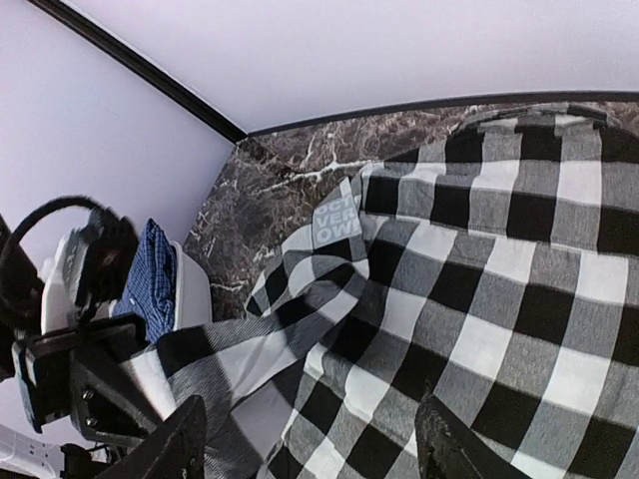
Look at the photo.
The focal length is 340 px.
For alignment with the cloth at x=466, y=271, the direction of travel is right.
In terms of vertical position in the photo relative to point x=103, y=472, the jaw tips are further up.
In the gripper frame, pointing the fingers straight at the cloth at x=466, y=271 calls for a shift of 132 mm right and 54 mm down.
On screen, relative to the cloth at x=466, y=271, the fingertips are lower.
